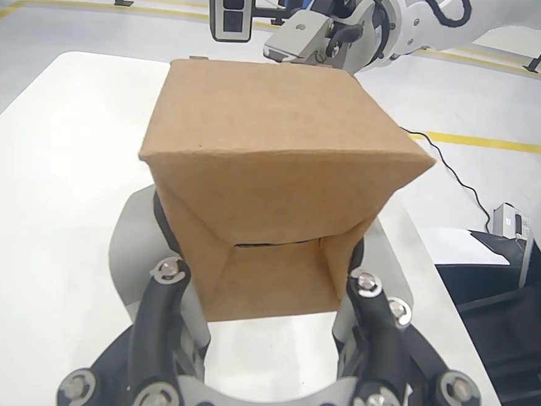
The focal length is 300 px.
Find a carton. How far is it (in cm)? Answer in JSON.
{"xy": [268, 126], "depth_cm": 7.9}
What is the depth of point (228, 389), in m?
0.235
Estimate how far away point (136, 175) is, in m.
0.376
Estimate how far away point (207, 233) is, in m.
0.096
